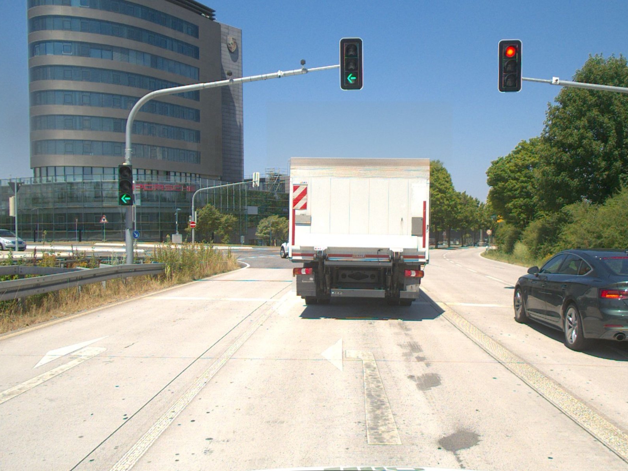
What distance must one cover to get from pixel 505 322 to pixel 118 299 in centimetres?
866

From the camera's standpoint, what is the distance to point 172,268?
775 inches

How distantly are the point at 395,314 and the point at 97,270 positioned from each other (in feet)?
28.8

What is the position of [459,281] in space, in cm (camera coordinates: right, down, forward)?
(518, 156, 2249)

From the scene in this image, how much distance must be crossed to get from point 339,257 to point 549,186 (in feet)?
121

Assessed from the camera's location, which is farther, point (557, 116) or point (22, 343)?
point (557, 116)

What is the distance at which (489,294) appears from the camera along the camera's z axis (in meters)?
17.4

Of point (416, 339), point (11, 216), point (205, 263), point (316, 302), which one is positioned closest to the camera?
point (416, 339)

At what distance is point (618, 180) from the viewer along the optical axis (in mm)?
40881

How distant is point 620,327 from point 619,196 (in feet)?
109

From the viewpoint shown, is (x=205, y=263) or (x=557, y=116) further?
(x=557, y=116)

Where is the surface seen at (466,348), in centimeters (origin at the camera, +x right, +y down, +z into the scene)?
(212, 150, 877)

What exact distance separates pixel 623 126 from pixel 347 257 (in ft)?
118

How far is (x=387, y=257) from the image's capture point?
36.4 ft

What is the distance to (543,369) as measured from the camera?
7439mm

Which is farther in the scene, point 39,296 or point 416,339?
point 39,296

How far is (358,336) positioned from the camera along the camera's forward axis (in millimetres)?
9790

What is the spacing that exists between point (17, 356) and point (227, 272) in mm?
17730

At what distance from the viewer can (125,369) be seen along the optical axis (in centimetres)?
718

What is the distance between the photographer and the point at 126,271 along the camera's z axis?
652 inches

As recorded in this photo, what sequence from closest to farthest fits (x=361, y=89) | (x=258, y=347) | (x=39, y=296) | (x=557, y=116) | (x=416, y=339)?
(x=258, y=347), (x=416, y=339), (x=39, y=296), (x=361, y=89), (x=557, y=116)

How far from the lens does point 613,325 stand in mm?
8082

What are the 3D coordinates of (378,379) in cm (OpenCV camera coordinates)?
(70, 148, 682)
